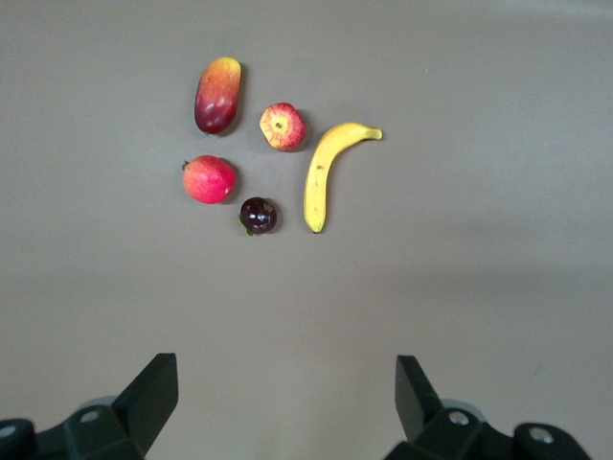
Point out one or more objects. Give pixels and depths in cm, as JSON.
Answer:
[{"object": "banana", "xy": [324, 176], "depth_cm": 58.4}]

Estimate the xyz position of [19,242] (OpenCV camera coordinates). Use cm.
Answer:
(-54.9, 1.7, 69.6)

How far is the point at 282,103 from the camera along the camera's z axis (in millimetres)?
556

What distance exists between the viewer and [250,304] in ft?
2.179

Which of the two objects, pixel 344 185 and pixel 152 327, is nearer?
pixel 344 185

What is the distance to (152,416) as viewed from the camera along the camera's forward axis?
0.421 ft

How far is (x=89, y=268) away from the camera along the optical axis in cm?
68.9

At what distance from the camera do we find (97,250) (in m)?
0.682

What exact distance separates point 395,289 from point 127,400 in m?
0.557

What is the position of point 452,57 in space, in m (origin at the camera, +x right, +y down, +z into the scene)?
(0.223, -0.274, 0.574)

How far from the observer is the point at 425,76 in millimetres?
582

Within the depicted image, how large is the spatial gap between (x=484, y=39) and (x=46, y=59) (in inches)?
28.88

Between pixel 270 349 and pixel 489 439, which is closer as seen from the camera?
pixel 489 439

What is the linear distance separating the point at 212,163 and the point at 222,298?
0.243 meters

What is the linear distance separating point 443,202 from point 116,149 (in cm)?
57.2

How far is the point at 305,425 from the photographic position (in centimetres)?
68.5

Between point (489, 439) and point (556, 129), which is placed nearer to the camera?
point (489, 439)

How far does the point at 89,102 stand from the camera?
646 mm
